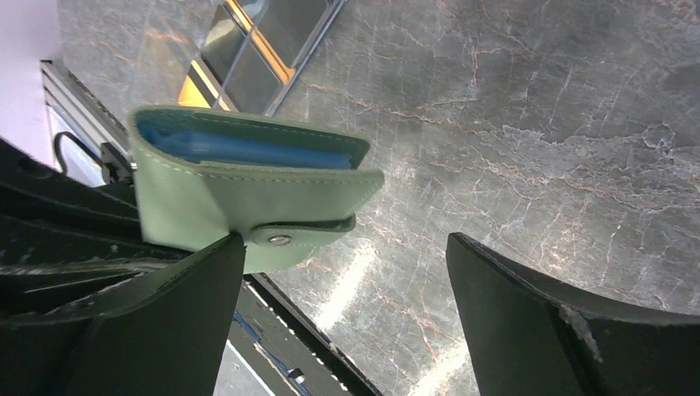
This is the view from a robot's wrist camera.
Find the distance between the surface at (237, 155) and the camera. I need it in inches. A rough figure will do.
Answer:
4in
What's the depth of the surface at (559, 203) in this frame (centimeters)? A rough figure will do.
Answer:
19cm
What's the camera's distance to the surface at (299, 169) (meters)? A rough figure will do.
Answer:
0.11m
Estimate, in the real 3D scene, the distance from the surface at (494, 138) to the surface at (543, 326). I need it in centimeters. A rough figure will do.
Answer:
14cm
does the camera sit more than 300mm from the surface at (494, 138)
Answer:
No
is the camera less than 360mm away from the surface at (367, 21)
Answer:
Yes
